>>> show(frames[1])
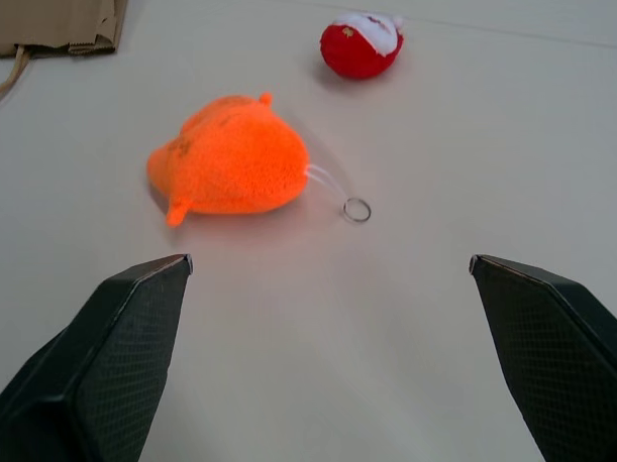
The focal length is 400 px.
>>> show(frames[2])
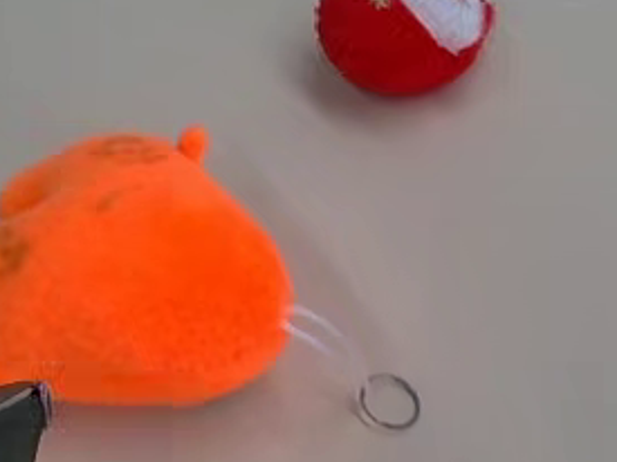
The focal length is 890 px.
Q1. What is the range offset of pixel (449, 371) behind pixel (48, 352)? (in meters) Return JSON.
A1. {"estimate_m": 0.050}

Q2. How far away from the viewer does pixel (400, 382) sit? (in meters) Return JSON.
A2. {"estimate_m": 0.256}

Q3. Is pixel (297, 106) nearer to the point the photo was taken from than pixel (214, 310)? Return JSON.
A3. {"estimate": false}

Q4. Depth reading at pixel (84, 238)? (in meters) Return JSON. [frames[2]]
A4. {"estimate_m": 0.213}

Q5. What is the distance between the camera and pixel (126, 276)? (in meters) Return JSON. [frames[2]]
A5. {"estimate_m": 0.210}

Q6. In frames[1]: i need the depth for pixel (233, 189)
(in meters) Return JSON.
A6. {"estimate_m": 0.210}

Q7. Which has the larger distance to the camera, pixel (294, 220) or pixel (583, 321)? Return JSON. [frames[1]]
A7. {"estimate": "pixel (294, 220)"}

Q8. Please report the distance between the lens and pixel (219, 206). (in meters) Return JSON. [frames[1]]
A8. {"estimate_m": 0.216}

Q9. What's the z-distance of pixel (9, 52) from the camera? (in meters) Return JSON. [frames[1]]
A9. {"estimate_m": 0.337}

